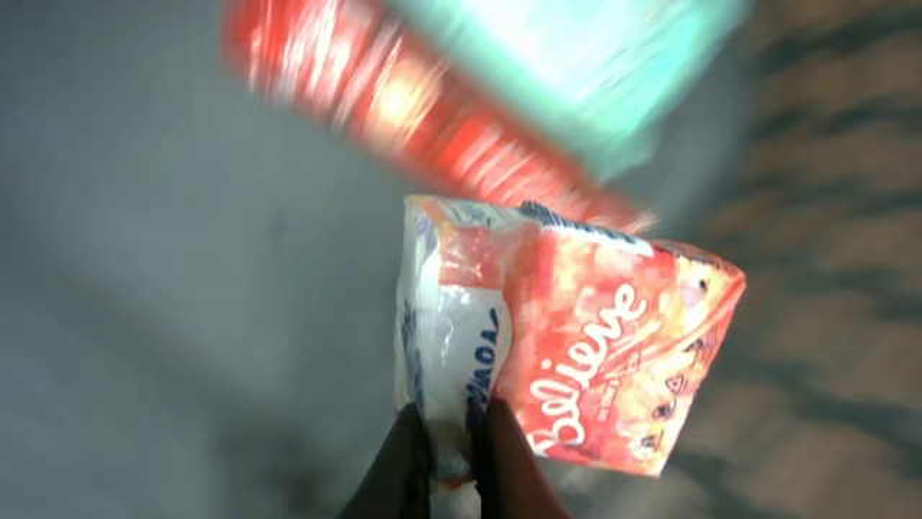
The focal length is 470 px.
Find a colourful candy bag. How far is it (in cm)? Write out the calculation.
Location: (324, 52)
Edge pixels: (410, 171), (462, 76)
Apparent span = sqrt((462 - 410)**2 + (171 - 76)**2) = 108 px
Actual span ~ 3.5 cm
Distance from the camera = focal length * actual span / apparent span = 470 * 3.5 / 108 = 15.2 cm
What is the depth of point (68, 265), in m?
0.14
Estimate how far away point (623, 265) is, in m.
0.09
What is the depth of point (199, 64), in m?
0.14
